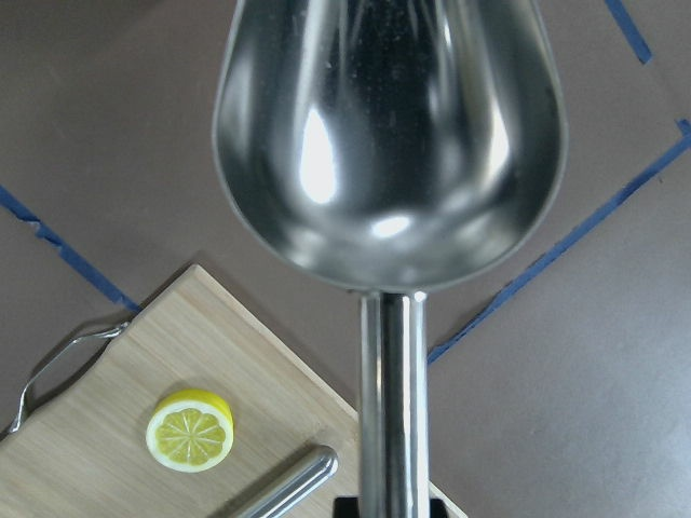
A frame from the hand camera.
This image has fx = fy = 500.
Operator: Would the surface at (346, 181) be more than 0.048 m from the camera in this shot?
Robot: Yes.
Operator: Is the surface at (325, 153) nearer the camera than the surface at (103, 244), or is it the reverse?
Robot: surface at (325, 153)
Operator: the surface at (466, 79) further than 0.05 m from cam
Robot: Yes.
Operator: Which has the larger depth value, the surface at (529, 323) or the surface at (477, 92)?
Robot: surface at (529, 323)
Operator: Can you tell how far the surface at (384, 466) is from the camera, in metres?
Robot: 0.109
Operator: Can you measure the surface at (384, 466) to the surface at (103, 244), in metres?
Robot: 0.295
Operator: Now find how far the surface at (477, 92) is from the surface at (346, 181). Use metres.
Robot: 0.034
